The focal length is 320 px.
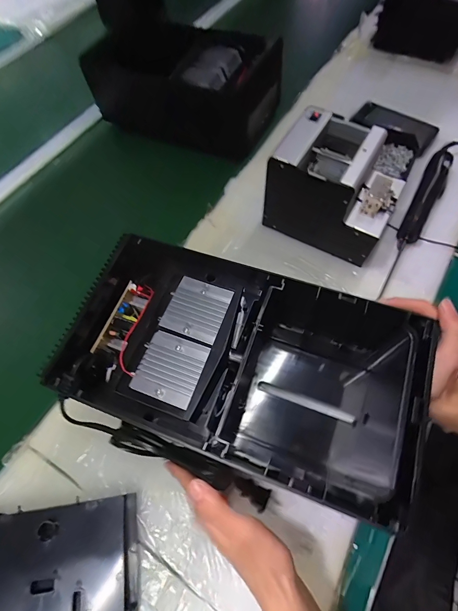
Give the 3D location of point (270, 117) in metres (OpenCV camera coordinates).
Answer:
(0.090, -0.403, 0.684)

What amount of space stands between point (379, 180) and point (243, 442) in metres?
0.393

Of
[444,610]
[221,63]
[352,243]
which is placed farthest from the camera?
[221,63]

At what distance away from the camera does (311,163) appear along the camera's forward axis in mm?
476

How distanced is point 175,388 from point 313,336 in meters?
0.204

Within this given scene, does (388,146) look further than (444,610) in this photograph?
Yes

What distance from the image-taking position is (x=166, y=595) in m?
0.339

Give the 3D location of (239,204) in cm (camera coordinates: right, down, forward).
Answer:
(1.9, -18.0, 57.4)

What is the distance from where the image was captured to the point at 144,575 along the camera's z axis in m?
0.344

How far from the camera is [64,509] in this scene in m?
0.361

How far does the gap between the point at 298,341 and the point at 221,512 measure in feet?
0.804

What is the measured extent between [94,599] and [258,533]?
21.5cm

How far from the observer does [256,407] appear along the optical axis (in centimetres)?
41.2

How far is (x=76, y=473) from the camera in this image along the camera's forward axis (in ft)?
1.300

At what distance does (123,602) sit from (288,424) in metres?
0.252

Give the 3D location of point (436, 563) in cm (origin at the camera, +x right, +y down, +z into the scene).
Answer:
(21.9, 27.2, 33.7)

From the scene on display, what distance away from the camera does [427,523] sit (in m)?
0.355

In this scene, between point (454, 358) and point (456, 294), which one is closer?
point (454, 358)

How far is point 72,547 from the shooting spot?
1.137ft

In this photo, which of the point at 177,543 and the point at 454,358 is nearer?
the point at 454,358

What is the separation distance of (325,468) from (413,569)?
13.0cm

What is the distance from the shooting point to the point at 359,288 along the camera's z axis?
490 mm

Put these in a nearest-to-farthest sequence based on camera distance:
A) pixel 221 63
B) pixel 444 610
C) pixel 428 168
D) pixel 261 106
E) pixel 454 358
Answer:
pixel 454 358, pixel 444 610, pixel 428 168, pixel 221 63, pixel 261 106
